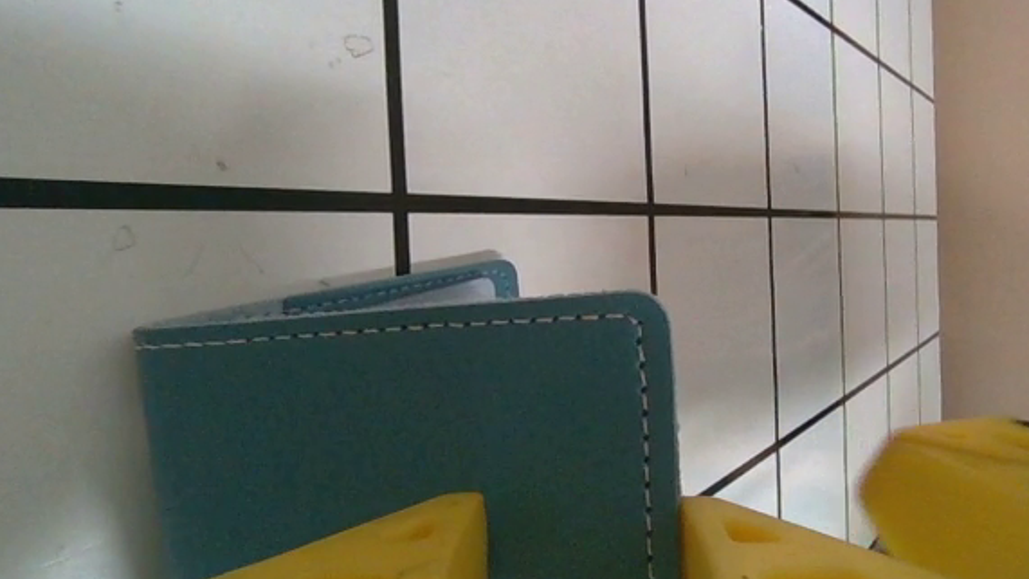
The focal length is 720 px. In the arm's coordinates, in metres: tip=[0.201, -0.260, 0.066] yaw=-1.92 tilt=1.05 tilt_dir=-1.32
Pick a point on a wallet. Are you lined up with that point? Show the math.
Wallet: at (307, 415)
Going straight down, the gripper lands at: (576, 531)
Error right in the picture ≈ -0.023 m
Error up in the picture ≈ 0.015 m
Picture right, in the arm's axes = (cos(yaw), sin(yaw)) = (cos(-1.92), sin(-1.92)) = (-0.342, -0.940)
Picture up, in the arm's axes = (-sin(yaw), cos(yaw)) = (0.940, -0.342)
Move = error right * picture right + error up * picture up = -0.023 * (-0.342, -0.940) + 0.015 * (0.940, -0.342) = (0.022, 0.016) m
Target = tip + move = (0.201, -0.260) + (0.022, 0.016) = (0.223, -0.244) m
Distance to move = sqrt(0.022^2 + 0.016^2) = 0.027 m
Lined up (within 0.02 m)? 0.027 >= 0.02, so no
